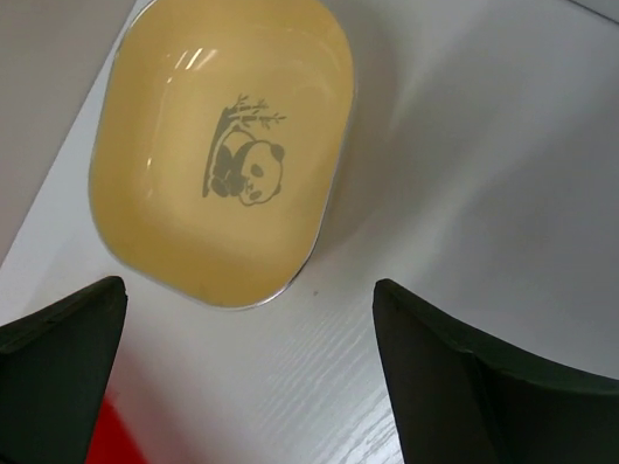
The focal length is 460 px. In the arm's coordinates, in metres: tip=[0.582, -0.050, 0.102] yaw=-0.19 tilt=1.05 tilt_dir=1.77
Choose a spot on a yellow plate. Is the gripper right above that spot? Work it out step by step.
Yellow plate: pixel (229, 99)
Spot straight below the gripper: (344, 282)
Offset right in the image ≈ -0.062 m
Offset up in the image ≈ 0.095 m
Image right, in the arm's axes = (cos(yaw), sin(yaw)) = (cos(-0.19), sin(-0.19)) = (0.982, -0.189)
Image up, in the arm's axes = (-sin(yaw), cos(yaw)) = (0.189, 0.982)
Move = offset right × image right + offset up × image up = -0.062 × (0.982, -0.189) + 0.095 × (0.189, 0.982) = (-0.043, 0.105) m
New position = tip + move = (0.582, -0.050) + (-0.043, 0.105) = (0.539, 0.055) m
Distance to move = √((-0.043)² + 0.105²) = 0.113 m
Lined up (within 0.02 m)? 0.113 ≥ 0.02, so no
